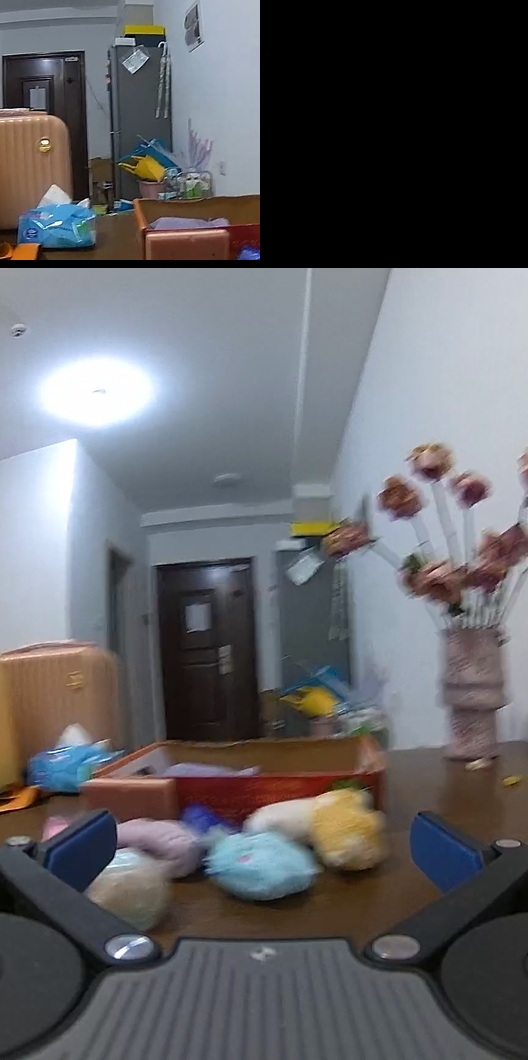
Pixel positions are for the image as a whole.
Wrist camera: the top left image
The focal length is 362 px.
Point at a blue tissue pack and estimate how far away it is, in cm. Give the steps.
Location: (56, 231)
Endpoints: (19, 217), (95, 217)
Size in pixels = 95 - 19 = 76 px
Real size ≈ 13.5 cm
Depth = focal length × real size / size in pixels = 362 × 13.5 / 76 = 64.3 cm
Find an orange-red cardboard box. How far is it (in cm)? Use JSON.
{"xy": [239, 235], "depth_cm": 46.7}
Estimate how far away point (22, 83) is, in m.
4.950
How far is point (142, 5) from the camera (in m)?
3.847
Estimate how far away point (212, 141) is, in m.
2.399
